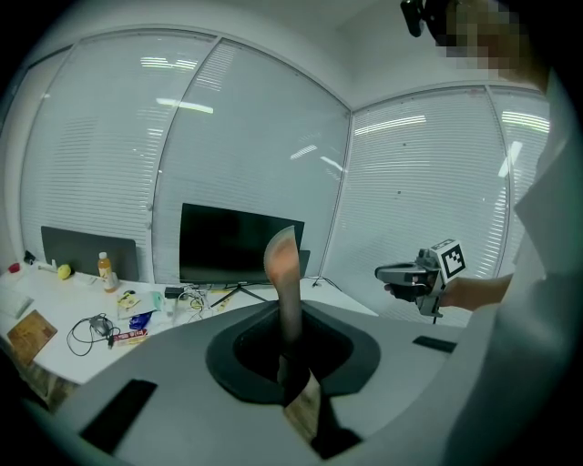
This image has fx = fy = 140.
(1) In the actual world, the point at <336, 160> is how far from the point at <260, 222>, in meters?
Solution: About 0.89 m, straight-line.
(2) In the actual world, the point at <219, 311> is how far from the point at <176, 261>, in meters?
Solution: About 0.36 m, straight-line.
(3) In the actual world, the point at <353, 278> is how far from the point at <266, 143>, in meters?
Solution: About 1.11 m, straight-line.
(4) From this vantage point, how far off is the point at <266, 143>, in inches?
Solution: 29 in or so.
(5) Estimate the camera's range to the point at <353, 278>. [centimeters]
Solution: Its depth is about 97 cm.
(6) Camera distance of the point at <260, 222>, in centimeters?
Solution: I'd say 64 cm.
